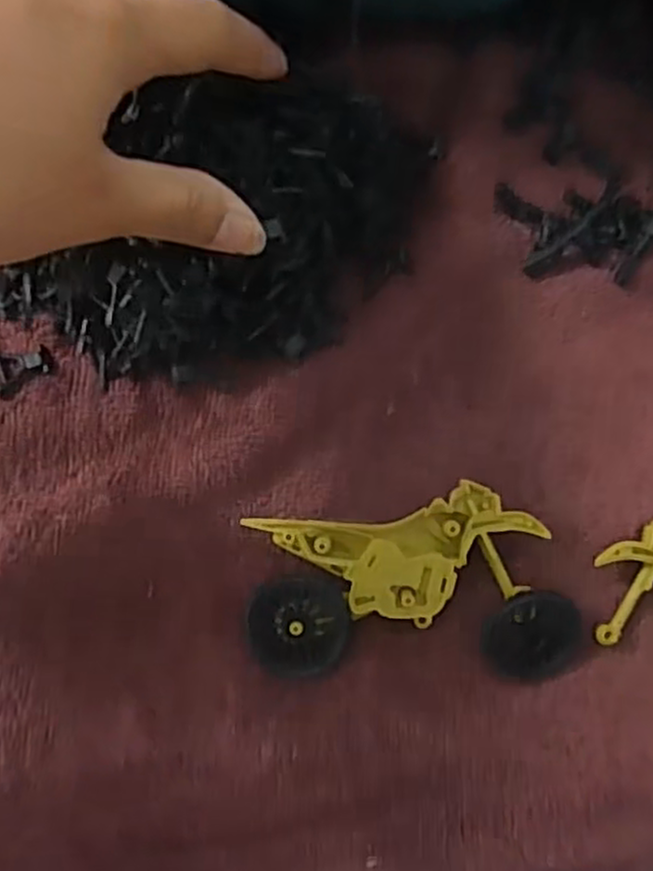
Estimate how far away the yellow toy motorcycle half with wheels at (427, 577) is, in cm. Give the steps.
Opposite edges: (245, 617), (583, 617)
True size ≈ 12.5 cm
Size in the image = 583 - 245 = 338 px
Focal length ≈ 750 px
Distance from the camera = focal length * true size / size in the image = 750 * 12.5 / 338 = 27.7 cm
